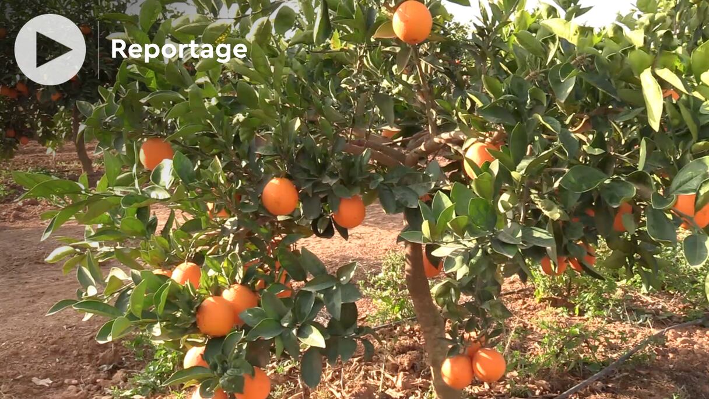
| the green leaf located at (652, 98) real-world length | 0.10 meters |
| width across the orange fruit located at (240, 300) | 0.07 meters |
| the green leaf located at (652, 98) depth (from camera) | 1.33 meters |
